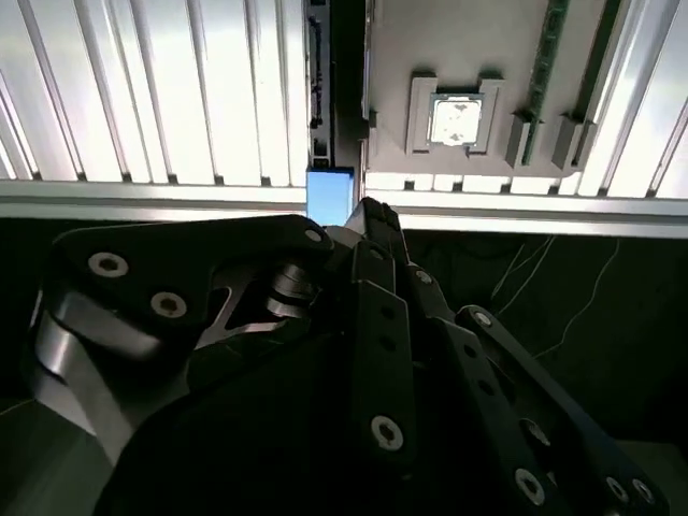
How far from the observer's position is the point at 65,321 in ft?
0.229

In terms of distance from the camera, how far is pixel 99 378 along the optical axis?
68mm

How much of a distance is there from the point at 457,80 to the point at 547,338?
150.6 centimetres

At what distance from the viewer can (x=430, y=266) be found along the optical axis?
139.3cm

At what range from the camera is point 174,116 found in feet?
1.084

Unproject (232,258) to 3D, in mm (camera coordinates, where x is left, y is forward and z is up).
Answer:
(24, 93, -1)

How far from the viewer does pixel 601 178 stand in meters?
0.343

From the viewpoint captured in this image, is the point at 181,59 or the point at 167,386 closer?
the point at 167,386

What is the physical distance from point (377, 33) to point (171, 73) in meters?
0.154

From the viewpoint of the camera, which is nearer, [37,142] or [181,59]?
[181,59]

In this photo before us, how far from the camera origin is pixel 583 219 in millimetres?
362

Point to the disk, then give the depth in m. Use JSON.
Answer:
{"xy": [329, 195], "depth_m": 0.187}

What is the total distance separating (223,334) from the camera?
0.099 metres

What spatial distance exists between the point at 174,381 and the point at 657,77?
37.3cm

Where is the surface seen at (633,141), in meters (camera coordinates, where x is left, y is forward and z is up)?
(-0.225, 0.325, 0.089)

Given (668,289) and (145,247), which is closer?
(145,247)

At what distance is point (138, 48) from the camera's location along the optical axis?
1.001 feet
